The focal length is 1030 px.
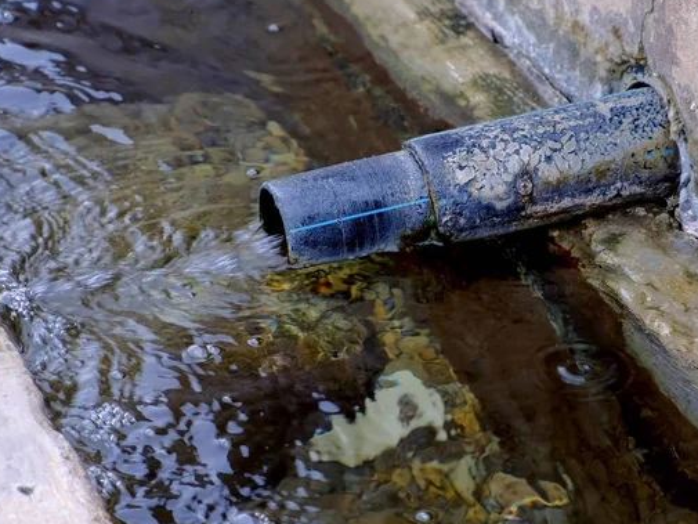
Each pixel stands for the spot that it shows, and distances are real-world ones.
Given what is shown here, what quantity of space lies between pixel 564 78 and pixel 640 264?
1016 millimetres

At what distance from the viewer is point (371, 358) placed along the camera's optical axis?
9.66 feet

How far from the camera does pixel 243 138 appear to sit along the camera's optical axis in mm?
3980

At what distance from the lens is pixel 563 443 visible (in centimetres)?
268

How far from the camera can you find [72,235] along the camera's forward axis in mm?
3365

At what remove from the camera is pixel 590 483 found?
2559mm

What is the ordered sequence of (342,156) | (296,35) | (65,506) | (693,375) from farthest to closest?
1. (296,35)
2. (342,156)
3. (693,375)
4. (65,506)

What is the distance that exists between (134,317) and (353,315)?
0.65m

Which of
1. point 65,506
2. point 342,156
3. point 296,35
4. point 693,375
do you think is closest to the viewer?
point 65,506

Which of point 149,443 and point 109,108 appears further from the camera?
point 109,108

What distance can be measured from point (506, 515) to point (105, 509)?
945mm

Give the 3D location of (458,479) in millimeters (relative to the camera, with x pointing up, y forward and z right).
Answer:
(-542, 2574, 273)

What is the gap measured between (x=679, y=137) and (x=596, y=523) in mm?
1317

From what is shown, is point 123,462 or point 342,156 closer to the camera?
point 123,462

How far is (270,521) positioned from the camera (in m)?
2.44

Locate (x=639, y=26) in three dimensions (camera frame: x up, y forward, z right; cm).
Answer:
(76, 333, 94)

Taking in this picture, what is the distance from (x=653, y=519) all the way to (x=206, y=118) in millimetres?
2412

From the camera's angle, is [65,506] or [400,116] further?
[400,116]

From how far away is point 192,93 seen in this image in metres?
4.28

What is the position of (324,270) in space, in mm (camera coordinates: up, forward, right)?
(-26, 3256, -79)

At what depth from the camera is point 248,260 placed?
3.28 meters

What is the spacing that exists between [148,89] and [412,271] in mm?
1659

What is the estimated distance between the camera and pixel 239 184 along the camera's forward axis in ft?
12.1
